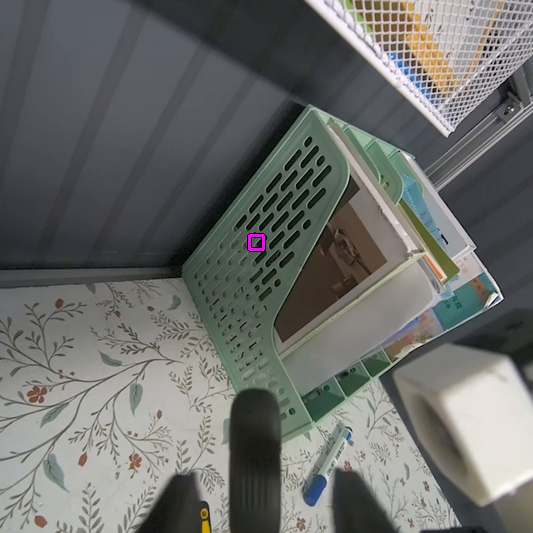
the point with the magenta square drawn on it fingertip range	34 cm
